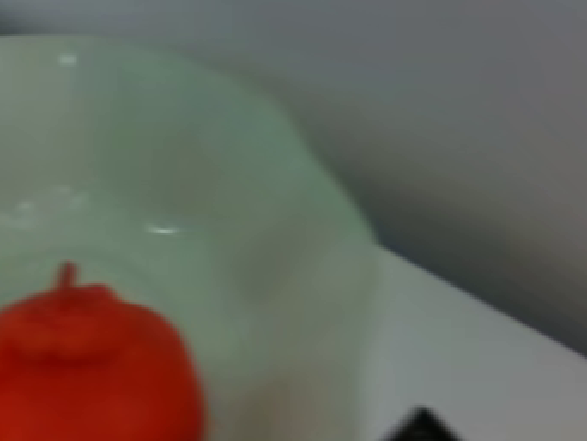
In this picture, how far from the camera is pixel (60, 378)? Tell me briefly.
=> The estimated depth of pixel (60, 378) from the camera is 11.8 inches.
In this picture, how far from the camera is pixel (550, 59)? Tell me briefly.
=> The estimated depth of pixel (550, 59) from the camera is 12.9 inches.
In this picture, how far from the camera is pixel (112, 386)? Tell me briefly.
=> The estimated depth of pixel (112, 386) from the camera is 11.8 inches.
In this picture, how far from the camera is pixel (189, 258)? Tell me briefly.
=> The estimated depth of pixel (189, 258) from the camera is 15.6 inches.
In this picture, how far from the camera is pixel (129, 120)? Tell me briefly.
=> The estimated depth of pixel (129, 120) from the camera is 15.5 inches.
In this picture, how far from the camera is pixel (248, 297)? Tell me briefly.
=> The estimated depth of pixel (248, 297) from the camera is 15.2 inches.
